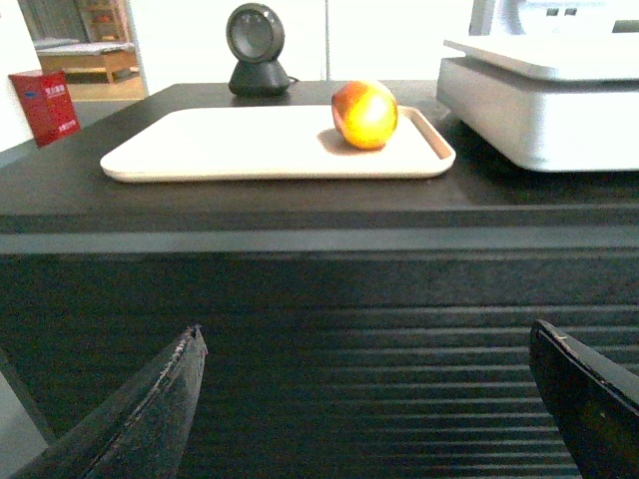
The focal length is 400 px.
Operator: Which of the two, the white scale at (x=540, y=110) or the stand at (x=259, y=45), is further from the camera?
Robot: The stand
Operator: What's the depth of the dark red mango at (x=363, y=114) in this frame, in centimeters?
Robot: ~36.5 cm
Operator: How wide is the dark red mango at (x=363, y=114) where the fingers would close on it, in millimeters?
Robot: ~63 mm
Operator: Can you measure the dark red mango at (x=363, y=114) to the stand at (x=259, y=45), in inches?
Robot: ~14.6 in
